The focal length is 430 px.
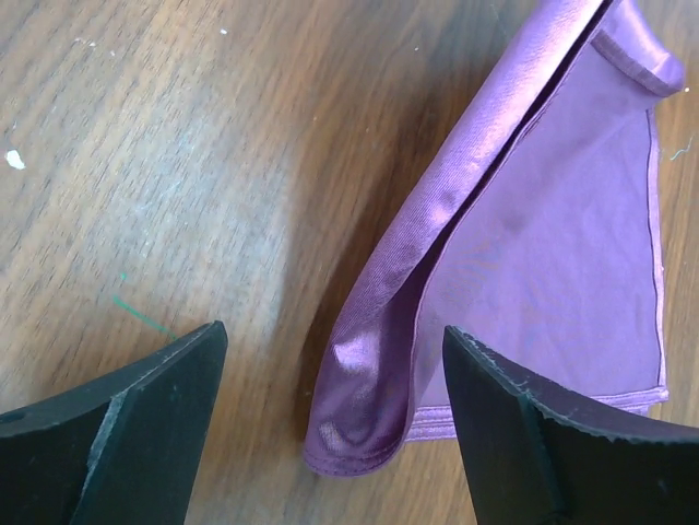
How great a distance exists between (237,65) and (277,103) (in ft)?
0.069

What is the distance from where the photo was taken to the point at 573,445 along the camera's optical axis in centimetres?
6.2

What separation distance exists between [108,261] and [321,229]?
79 millimetres

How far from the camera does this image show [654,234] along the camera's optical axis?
0.935ft

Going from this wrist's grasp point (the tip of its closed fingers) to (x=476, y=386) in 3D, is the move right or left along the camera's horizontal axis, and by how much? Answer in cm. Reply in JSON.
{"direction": "right", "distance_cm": 3.9}

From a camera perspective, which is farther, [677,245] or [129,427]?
[677,245]

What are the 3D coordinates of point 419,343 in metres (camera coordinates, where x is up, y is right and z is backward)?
(-0.035, 0.029, -0.192)

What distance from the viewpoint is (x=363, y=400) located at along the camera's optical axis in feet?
0.526

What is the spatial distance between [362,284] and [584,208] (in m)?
0.174

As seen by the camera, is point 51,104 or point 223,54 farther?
point 223,54

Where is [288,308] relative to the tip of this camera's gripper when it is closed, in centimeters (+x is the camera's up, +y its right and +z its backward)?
(0.7, -1.9, -2.1)

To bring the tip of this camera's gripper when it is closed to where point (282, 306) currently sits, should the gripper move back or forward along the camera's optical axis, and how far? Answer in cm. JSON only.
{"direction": "forward", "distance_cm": 2.0}

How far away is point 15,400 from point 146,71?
11.8 centimetres

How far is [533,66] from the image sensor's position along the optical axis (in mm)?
131

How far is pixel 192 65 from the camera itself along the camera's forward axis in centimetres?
16.1

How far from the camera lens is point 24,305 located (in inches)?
5.18

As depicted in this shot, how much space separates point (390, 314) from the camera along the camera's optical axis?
0.529ft

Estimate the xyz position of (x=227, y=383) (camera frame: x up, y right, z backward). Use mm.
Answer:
(-43, -48, -157)

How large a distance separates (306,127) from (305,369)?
100 mm

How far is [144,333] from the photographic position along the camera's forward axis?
14.6 cm

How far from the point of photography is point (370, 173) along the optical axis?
0.631 ft

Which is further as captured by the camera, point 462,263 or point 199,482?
point 462,263

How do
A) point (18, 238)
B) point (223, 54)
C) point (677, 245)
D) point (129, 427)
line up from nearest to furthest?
point (129, 427) < point (18, 238) < point (223, 54) < point (677, 245)

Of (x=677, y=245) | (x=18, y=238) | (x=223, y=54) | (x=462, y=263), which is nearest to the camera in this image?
(x=18, y=238)

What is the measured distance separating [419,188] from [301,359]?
0.265ft

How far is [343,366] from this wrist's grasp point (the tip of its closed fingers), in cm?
1.4

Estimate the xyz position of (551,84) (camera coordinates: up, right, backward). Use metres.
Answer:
(0.058, 0.062, -0.135)
